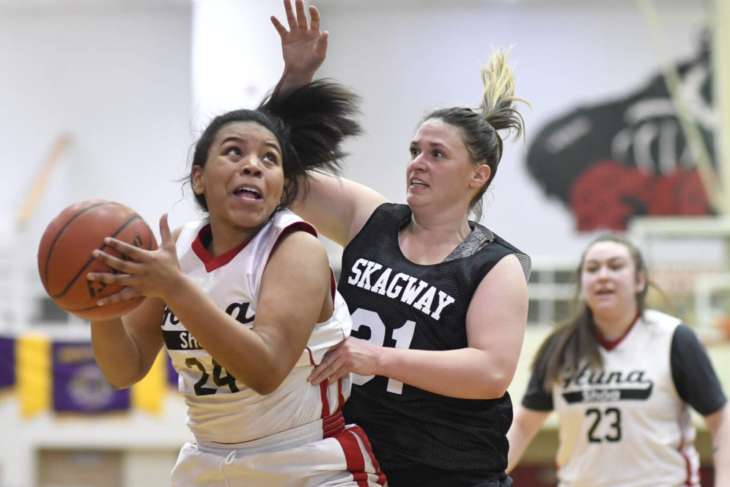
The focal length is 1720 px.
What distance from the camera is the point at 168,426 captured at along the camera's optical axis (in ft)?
54.1

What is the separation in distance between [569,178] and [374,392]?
1705 cm

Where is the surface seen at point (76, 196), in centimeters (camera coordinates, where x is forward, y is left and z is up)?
(2241, 376, 62)

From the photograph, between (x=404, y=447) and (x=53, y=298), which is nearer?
(x=53, y=298)

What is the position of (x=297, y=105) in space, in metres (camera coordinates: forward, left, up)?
(5.11, 0.20, 0.41)

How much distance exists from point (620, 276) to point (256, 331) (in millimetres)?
4043

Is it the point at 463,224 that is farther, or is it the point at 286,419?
the point at 463,224

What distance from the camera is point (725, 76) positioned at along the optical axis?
19.1 meters

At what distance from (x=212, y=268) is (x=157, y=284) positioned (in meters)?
0.83

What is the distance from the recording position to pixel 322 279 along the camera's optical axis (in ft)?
13.0

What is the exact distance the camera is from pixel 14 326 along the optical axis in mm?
19696

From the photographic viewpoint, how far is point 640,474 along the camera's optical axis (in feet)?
23.4

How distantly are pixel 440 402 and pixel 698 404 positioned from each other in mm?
2482

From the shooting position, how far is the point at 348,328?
4.52 metres

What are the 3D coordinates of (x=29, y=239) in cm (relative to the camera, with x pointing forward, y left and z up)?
(2121, 413, 5)

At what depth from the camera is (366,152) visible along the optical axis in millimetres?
22186

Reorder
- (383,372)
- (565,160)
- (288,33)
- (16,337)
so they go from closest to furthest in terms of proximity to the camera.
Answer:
(383,372)
(288,33)
(16,337)
(565,160)

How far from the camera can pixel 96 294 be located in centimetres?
347

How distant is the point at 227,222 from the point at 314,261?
0.34m

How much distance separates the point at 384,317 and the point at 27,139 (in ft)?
61.3

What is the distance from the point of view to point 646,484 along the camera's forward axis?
709 centimetres

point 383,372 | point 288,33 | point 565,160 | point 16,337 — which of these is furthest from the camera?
point 565,160

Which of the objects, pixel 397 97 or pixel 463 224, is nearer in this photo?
pixel 463 224
